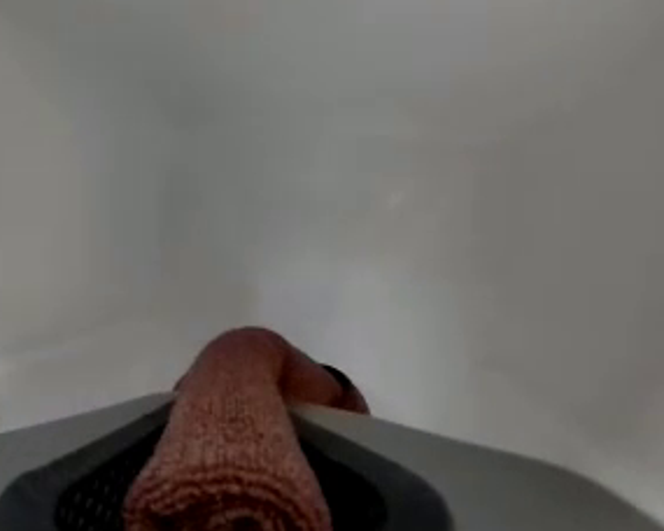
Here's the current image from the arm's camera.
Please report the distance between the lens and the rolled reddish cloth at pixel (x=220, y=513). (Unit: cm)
5.4
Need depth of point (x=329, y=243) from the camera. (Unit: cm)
20.6
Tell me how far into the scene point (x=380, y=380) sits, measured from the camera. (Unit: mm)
211
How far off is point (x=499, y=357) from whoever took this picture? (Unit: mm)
190
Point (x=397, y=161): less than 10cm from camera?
nope
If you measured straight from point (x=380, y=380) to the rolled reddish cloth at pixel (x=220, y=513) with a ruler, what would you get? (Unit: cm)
16.4
